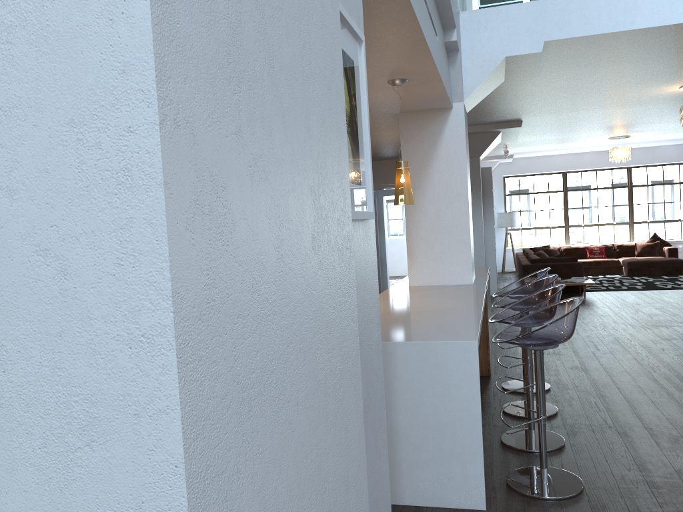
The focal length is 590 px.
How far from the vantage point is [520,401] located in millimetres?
4636

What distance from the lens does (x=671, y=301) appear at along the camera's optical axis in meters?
9.17

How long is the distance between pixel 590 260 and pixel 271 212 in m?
14.3

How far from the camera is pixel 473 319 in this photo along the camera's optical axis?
3.57m

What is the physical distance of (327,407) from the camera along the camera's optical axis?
0.84 meters

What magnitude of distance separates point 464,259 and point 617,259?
955 cm

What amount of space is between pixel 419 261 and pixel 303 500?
4.96m

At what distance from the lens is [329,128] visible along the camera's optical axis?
0.91m

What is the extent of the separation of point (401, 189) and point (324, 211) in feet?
11.4

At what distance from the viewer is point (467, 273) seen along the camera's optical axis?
18.1 ft

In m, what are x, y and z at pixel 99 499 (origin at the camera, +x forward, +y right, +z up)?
(0.48, -0.20, -0.20)

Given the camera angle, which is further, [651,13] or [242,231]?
[651,13]

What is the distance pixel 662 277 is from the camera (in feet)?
40.4

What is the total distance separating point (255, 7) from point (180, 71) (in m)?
0.21

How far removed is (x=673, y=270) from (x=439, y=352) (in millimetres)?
11662

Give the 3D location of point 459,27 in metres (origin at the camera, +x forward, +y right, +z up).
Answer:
(5.32, 1.07, 2.06)

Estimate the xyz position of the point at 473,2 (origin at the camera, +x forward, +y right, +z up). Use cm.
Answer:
(539, 120, 231)

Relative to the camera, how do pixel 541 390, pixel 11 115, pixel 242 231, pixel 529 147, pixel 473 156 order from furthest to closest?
pixel 529 147 > pixel 473 156 > pixel 541 390 > pixel 242 231 > pixel 11 115

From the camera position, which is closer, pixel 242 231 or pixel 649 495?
pixel 242 231

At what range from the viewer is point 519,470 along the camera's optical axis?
3386 millimetres

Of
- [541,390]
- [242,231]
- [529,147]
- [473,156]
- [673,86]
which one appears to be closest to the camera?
[242,231]

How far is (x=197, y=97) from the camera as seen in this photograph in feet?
1.67
